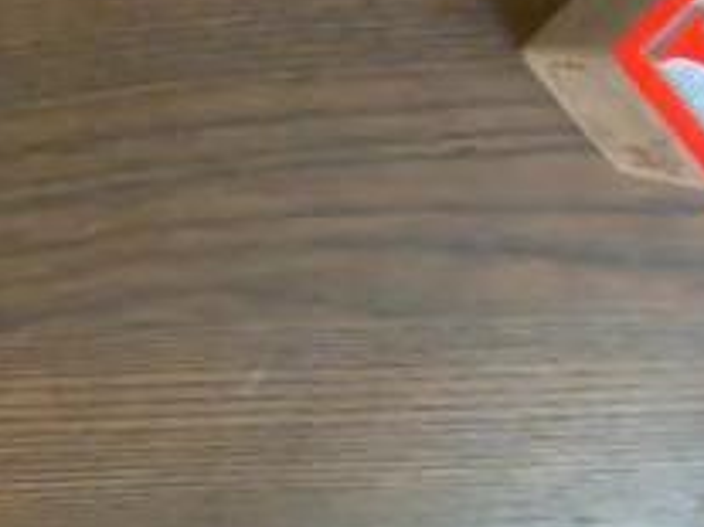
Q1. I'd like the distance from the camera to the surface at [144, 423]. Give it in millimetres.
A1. Roughly 199 millimetres.

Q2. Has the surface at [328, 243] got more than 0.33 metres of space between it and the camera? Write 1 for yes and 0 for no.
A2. 0

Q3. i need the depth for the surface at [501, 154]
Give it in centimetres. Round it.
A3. Depth: 21 centimetres.

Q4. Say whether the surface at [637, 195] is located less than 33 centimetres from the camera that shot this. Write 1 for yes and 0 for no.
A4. 1

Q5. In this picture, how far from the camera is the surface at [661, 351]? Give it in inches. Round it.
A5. Approximately 9 inches.

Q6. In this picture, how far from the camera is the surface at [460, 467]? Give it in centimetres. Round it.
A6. That's 22 centimetres.

